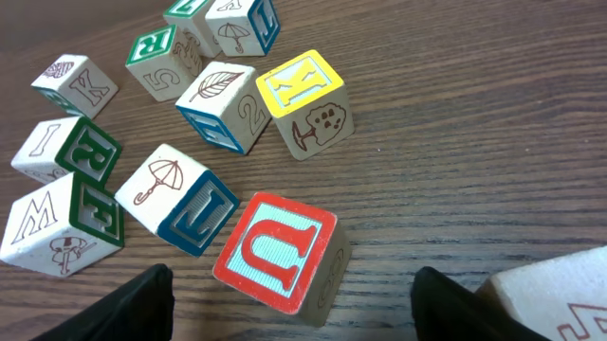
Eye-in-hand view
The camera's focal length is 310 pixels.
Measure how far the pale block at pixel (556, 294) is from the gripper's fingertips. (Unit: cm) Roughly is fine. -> The distance separating the pale block at pixel (556, 294) from the fingertips is 6 cm.
